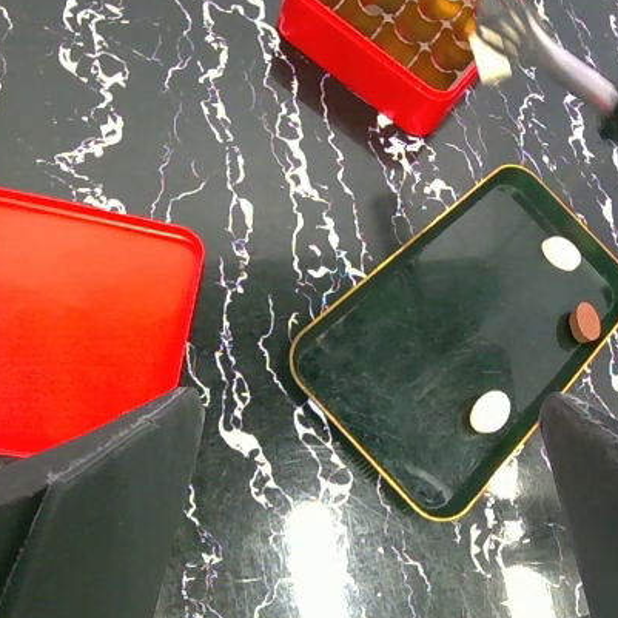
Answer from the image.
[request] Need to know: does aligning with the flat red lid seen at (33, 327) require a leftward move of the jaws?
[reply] Yep.
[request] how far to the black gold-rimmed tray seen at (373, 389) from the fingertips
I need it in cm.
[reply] 32.5cm, roughly.
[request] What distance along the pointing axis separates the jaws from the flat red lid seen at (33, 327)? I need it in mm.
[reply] Looks like 187mm.
